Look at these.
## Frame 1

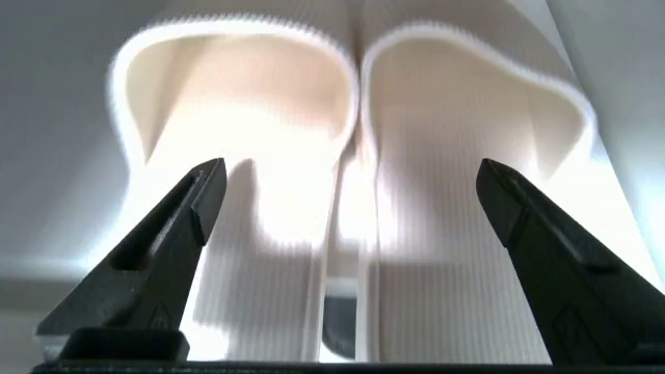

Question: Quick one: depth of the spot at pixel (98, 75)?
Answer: 196 millimetres

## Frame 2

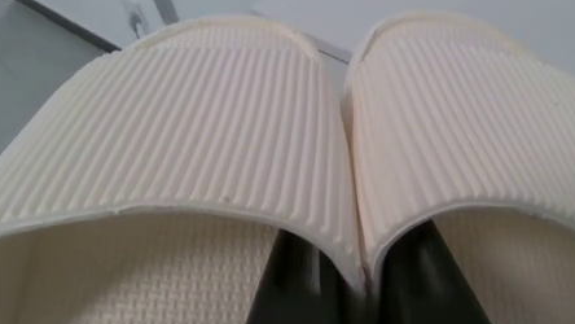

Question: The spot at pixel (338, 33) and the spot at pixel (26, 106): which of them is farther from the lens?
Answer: the spot at pixel (26, 106)

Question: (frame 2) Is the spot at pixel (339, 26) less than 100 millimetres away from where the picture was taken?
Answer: no

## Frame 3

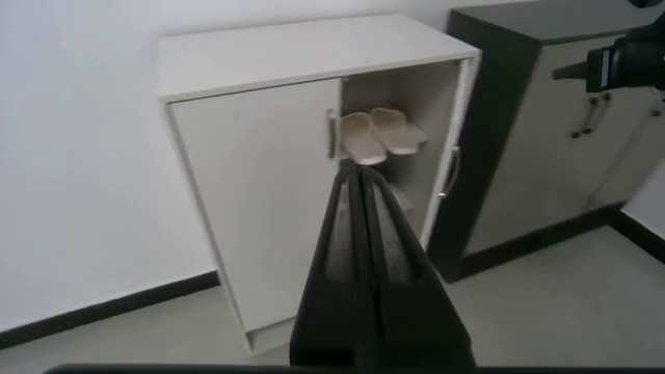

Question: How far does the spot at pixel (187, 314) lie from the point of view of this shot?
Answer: 1075 millimetres

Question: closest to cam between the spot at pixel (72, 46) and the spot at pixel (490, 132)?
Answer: the spot at pixel (72, 46)

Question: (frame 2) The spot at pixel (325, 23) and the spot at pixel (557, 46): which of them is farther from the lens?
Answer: the spot at pixel (325, 23)

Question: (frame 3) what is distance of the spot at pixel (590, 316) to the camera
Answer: 1137 millimetres

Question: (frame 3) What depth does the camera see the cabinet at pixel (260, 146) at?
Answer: 549 millimetres

